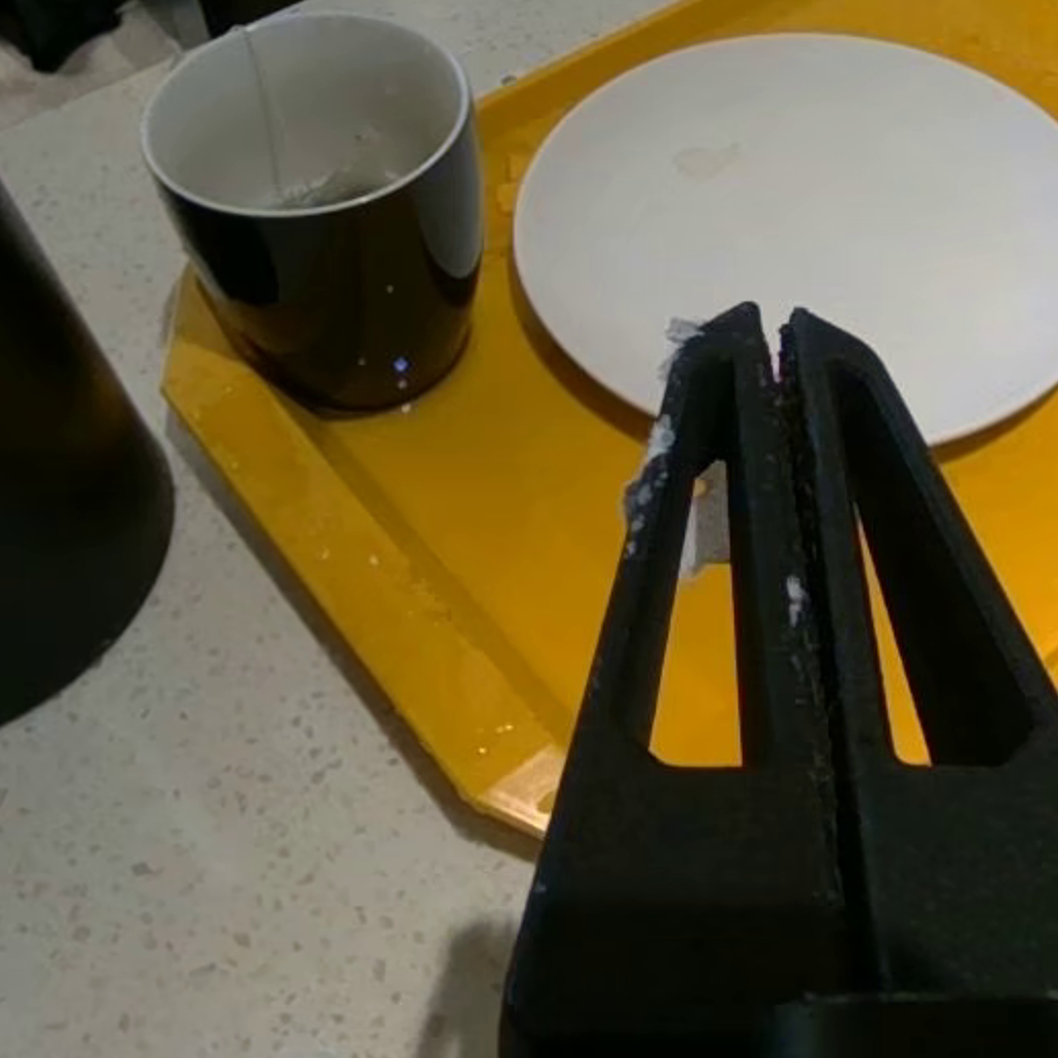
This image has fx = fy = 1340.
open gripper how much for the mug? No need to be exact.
3 inches

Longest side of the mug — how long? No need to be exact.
5 inches

